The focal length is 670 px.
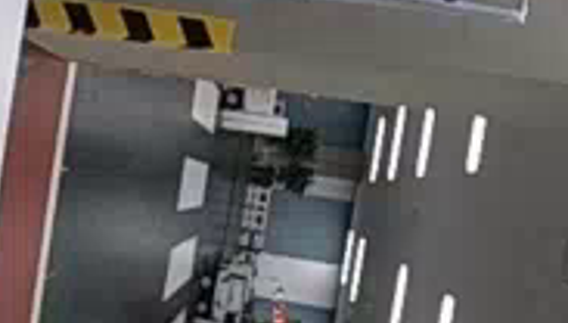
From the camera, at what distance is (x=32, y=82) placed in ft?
8.590

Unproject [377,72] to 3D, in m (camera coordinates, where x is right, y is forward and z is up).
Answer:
(0.286, 2.217, 0.278)

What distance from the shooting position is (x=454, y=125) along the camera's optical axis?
7.350 meters

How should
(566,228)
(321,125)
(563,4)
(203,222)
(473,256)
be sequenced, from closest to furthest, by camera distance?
(563,4) → (566,228) → (473,256) → (203,222) → (321,125)

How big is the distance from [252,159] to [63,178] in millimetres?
9979

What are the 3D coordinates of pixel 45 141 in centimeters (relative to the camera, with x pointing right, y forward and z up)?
(-104.4, 283.6, 9.0)

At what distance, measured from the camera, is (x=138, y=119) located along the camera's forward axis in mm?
4530

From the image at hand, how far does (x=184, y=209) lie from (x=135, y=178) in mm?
2410

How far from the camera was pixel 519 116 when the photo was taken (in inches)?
103.59

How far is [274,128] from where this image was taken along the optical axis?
9.213 metres

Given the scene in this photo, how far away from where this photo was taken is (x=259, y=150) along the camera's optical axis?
13.245 metres

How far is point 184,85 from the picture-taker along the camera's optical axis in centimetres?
602.7

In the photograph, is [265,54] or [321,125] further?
[321,125]

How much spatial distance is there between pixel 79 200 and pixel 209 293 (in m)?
6.654

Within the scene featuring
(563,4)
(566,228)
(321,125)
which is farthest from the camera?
(321,125)

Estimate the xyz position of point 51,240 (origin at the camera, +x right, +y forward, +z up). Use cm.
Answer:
(-112.5, 312.1, -38.1)

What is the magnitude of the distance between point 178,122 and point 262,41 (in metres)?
4.054

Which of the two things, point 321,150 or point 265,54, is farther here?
point 321,150

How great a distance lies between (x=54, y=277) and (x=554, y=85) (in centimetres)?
238.3

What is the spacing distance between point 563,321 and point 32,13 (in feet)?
11.034

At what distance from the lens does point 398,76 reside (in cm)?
221.5

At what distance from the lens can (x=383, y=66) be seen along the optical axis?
2.098 metres

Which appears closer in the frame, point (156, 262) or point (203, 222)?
point (156, 262)
